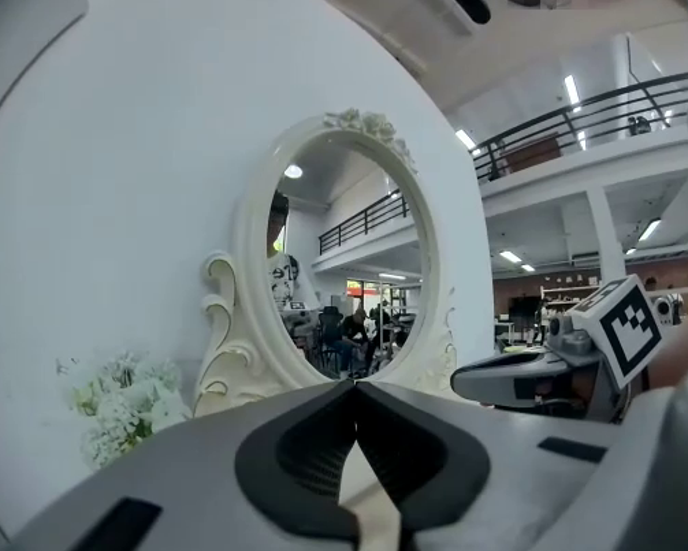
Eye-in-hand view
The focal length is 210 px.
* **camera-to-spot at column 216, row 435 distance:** 0.053 m
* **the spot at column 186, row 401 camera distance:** 0.240 m
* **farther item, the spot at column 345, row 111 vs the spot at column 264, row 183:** the spot at column 345, row 111
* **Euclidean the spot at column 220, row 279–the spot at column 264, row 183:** 0.164 m
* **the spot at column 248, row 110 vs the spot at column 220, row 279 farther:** the spot at column 248, row 110
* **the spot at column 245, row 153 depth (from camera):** 0.342 m
